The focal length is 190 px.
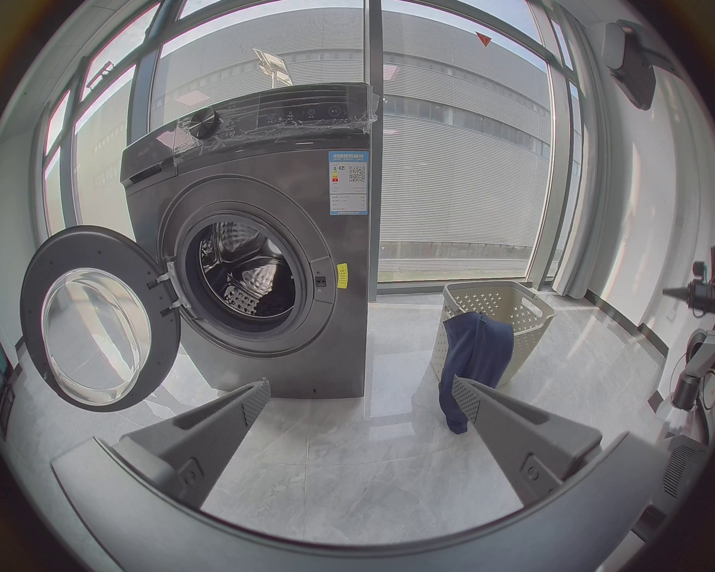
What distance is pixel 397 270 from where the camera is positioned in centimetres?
128.9

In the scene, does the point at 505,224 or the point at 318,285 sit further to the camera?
the point at 505,224

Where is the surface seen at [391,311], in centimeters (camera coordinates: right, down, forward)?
(20.0, 14.8, 110.4)

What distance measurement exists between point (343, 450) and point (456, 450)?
345 mm

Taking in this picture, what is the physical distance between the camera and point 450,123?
850 mm

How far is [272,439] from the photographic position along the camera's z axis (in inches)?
18.68

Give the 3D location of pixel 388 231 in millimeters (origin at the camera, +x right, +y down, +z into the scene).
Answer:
(188, -330, 1149)

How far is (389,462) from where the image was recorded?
1.404 ft

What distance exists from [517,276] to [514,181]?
2.717ft

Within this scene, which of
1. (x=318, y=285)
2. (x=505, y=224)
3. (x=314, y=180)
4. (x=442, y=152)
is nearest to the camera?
(x=314, y=180)

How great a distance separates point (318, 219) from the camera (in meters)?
0.333

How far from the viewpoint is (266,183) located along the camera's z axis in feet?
0.968

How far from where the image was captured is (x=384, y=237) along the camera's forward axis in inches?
45.81

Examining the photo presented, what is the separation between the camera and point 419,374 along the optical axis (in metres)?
0.714

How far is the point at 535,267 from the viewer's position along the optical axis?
1.305m

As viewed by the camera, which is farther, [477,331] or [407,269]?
[407,269]

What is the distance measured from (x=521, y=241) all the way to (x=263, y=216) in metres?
1.799

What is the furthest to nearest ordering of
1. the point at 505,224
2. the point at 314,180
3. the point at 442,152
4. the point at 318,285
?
the point at 505,224, the point at 442,152, the point at 318,285, the point at 314,180

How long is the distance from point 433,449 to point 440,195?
1.245 meters

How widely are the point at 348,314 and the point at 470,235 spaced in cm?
119.2

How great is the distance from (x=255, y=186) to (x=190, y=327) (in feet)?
1.443

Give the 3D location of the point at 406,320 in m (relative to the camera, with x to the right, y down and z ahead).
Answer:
(0.264, 0.190, 1.026)

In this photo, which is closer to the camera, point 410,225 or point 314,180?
point 314,180
